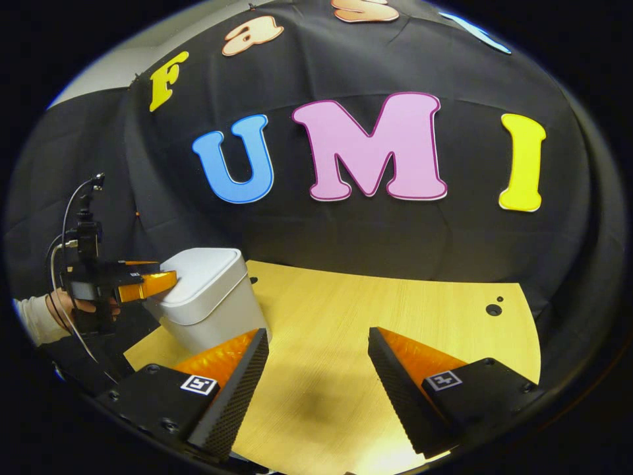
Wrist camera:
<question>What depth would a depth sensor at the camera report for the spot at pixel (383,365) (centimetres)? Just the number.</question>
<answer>9.9</answer>
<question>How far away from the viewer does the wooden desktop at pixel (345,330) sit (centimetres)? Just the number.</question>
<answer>52.3</answer>
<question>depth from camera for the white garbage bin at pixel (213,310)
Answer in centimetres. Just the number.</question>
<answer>32.6</answer>
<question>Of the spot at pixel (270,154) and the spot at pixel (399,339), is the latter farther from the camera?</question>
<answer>nope</answer>
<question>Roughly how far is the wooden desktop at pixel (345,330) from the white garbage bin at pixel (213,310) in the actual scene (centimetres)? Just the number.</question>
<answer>35.7</answer>
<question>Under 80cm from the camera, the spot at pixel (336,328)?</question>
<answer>yep</answer>
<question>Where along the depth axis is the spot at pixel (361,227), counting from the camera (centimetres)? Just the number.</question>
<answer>61.7</answer>
